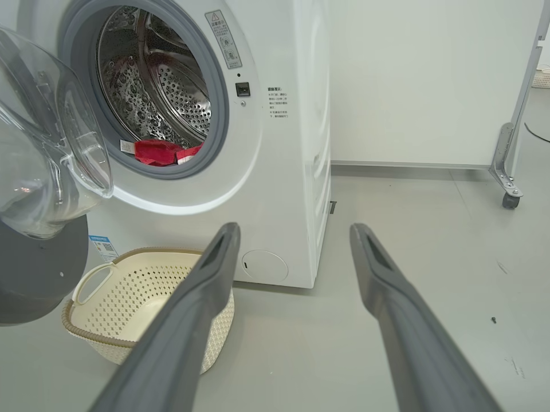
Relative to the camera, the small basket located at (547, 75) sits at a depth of 2102 millimeters.
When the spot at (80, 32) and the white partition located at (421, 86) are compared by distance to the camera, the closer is the spot at (80, 32).
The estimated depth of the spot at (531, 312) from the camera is 536 millimeters.
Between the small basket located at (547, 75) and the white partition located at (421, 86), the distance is 2094 millimeters.
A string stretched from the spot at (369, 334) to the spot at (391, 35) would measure 907 millimeters.
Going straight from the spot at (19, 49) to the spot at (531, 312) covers 962 millimeters.
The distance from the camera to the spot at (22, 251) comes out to 310 millimeters.
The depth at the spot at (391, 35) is 914 millimeters.
